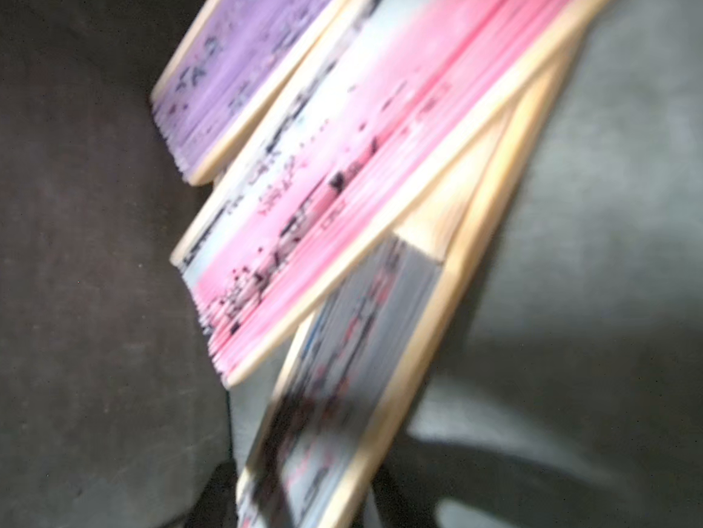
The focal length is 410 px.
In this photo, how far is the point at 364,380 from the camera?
0.085 metres

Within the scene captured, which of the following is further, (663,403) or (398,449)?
(398,449)

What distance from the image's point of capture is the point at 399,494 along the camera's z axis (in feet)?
0.281

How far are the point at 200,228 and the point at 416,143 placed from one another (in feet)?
0.187

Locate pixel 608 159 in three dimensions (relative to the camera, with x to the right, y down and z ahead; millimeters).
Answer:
(40, -16, 70)

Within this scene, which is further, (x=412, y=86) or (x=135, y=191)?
(x=135, y=191)

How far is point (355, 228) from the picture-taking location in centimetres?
7.6

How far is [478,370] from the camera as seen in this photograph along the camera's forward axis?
0.271ft

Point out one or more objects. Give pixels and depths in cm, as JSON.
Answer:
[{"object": "grey-patterned folding fan", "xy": [341, 414], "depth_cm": 8.8}, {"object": "pink fan", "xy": [347, 174], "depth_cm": 7.7}, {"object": "purple fan", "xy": [260, 35], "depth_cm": 8.8}]

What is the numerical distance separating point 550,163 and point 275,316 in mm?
57

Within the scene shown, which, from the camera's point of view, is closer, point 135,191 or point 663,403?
point 663,403

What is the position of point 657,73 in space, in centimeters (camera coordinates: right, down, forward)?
(4.5, -2.7, 6.7)

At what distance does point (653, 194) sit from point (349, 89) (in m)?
0.050

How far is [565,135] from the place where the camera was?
7.4cm

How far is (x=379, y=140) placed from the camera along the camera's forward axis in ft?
0.241

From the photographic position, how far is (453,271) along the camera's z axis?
3.00 inches

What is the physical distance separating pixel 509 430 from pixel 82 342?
89 millimetres

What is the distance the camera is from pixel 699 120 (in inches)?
2.51
